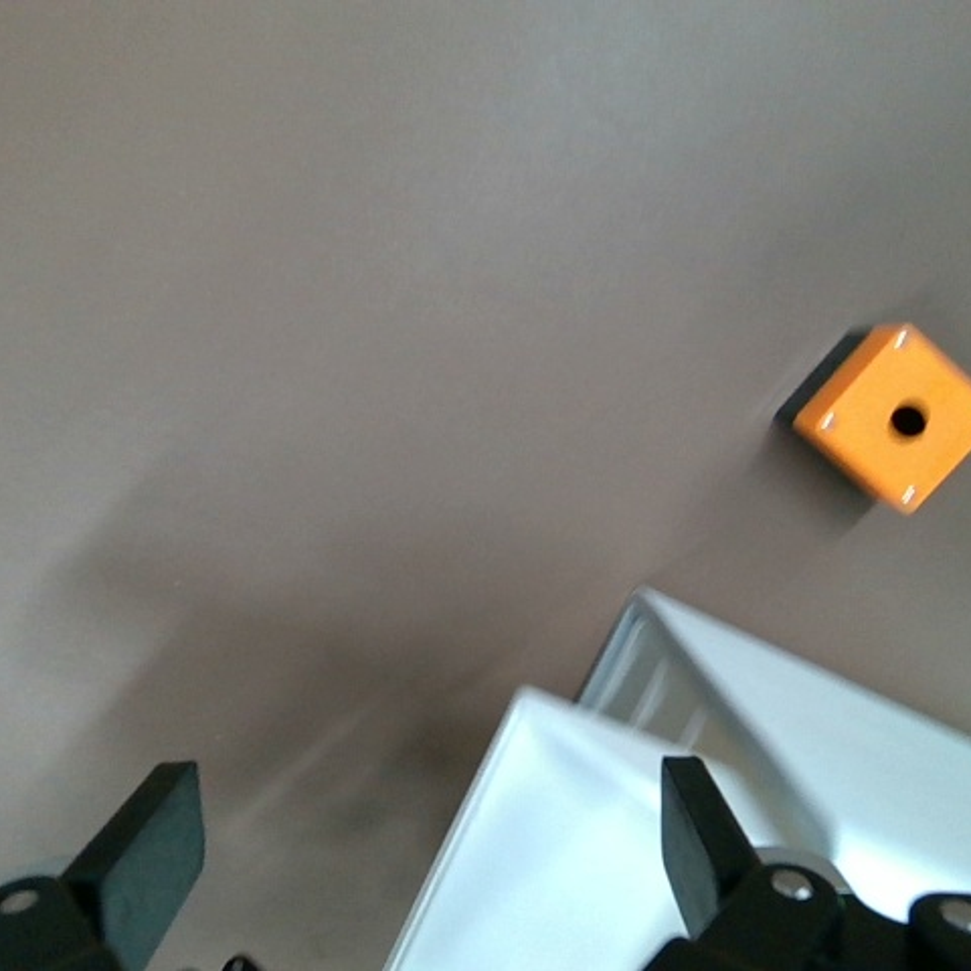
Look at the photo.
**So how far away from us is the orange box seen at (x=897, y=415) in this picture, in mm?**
It's about 442mm away.

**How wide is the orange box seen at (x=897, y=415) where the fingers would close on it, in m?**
Just about 0.086m.

